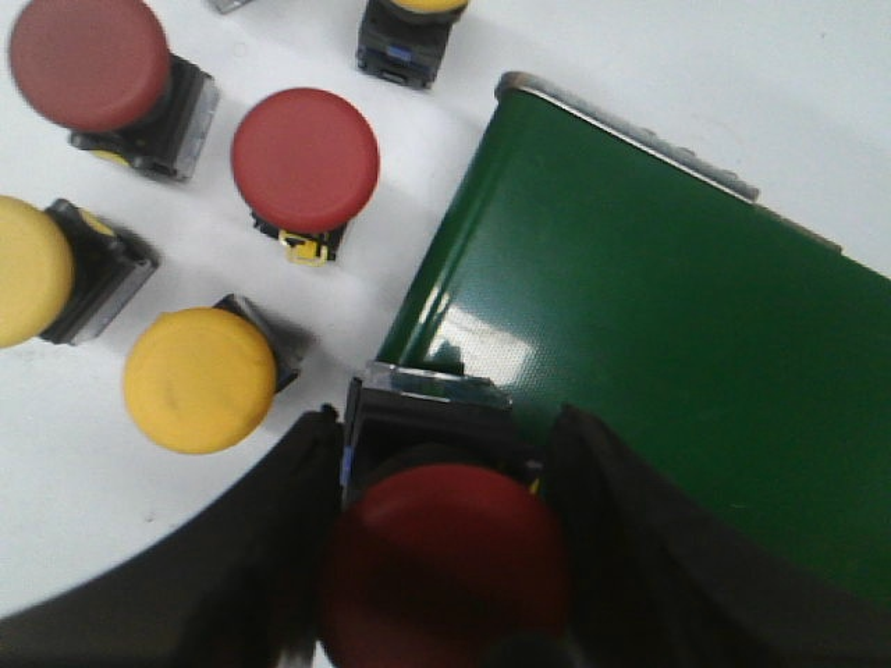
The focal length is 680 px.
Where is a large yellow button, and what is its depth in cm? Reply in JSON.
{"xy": [199, 375], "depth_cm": 17.8}
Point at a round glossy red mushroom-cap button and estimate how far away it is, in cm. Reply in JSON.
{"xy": [88, 59], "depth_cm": 17.1}
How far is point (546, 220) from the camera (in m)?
0.192
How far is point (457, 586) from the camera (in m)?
0.099
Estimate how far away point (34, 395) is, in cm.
24.0
